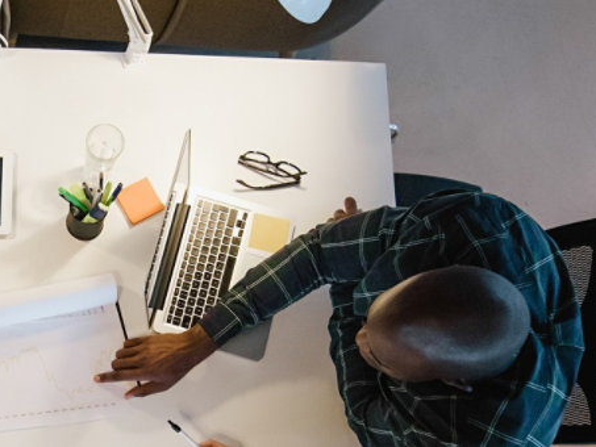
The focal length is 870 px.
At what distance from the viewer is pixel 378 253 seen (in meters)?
1.53

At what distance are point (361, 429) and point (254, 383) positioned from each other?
199 mm

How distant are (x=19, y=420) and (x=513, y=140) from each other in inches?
74.4

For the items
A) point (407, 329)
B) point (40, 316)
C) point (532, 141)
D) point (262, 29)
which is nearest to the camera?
point (407, 329)

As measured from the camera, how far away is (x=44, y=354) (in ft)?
4.89

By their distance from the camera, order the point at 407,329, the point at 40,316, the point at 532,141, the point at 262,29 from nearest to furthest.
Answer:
the point at 407,329, the point at 40,316, the point at 262,29, the point at 532,141

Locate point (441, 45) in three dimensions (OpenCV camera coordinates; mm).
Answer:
(404, -546, 2909)

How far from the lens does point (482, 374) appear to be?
136 centimetres

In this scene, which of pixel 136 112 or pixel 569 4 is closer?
pixel 136 112

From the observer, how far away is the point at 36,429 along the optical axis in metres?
1.47

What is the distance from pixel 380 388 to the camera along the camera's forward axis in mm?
1527

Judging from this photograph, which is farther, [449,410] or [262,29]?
[262,29]

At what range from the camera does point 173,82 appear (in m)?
1.72

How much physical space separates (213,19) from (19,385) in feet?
3.82

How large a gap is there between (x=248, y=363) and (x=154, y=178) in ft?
1.27

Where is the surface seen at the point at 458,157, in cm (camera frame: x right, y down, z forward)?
(44, -20, 282)

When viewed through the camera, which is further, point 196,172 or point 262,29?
point 262,29

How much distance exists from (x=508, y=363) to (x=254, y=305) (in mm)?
391

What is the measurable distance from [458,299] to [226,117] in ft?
2.18

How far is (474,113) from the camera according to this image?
2.88 meters

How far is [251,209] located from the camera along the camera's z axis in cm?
167

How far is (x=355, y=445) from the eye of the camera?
1650mm

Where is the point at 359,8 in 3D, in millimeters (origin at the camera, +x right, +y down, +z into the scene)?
(123, -492, 2118)
